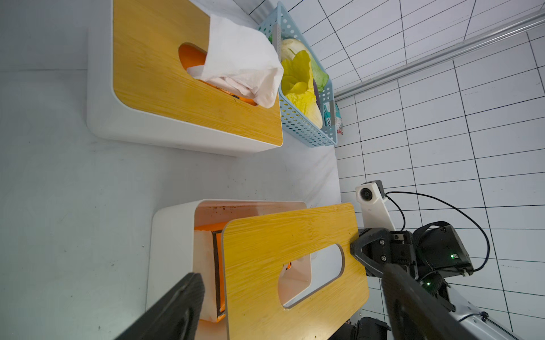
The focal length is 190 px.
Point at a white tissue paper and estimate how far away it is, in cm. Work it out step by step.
Location: (243, 67)
Endpoints: (228, 91), (254, 29)
Apparent size = √((254 - 228)² + (91 - 29)²) = 67 px
Real size ≈ 6.8 cm
Depth = focal length · real size / apparent size = 190 · 6.8 / 67 = 19.3 cm
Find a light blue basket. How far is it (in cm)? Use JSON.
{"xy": [313, 136], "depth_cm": 51.4}
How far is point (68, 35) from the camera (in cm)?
18.8
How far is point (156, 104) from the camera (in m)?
0.157
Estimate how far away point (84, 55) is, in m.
0.196
